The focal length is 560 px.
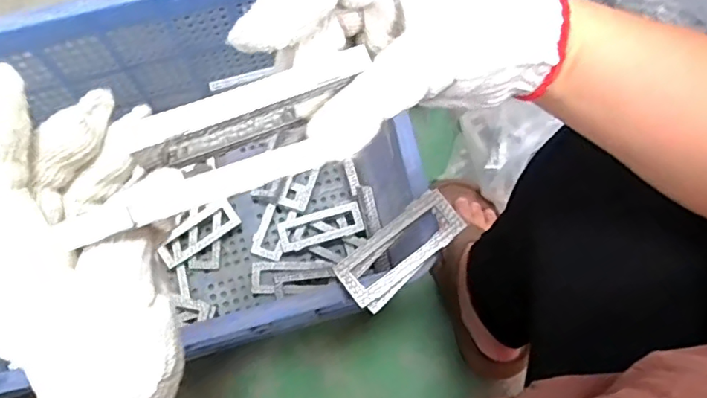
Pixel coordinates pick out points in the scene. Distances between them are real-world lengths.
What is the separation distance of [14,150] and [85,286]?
0.201 ft

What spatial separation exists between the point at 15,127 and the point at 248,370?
0.557 m

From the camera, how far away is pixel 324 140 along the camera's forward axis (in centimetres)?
26.2

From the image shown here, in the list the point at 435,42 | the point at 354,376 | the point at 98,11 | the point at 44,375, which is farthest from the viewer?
the point at 354,376

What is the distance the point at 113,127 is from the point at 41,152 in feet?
0.106

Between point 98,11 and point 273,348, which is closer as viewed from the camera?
point 98,11

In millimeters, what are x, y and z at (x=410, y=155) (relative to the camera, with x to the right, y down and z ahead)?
(52, -39, 516)

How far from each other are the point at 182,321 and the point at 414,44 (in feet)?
1.815

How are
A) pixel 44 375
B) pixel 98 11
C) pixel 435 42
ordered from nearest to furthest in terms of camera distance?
pixel 44 375, pixel 435 42, pixel 98 11

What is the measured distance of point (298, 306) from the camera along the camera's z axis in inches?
18.65

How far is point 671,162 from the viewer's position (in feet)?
0.937

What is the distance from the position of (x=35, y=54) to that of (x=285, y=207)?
13.64 inches

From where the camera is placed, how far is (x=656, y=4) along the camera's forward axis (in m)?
0.794

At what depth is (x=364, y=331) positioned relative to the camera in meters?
0.721

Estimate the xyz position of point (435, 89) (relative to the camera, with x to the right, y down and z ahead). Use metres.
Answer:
(0.036, -0.049, 0.253)

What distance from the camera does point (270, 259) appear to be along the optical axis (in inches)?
28.99

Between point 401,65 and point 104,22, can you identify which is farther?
point 104,22

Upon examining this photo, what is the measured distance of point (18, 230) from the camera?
0.721 ft

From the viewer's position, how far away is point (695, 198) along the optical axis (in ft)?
0.967

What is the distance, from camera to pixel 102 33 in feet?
1.882

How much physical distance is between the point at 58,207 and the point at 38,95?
1.553ft

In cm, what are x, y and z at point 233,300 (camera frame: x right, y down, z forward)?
(-16.2, 13.8, 74.0)

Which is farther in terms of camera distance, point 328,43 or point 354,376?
point 354,376
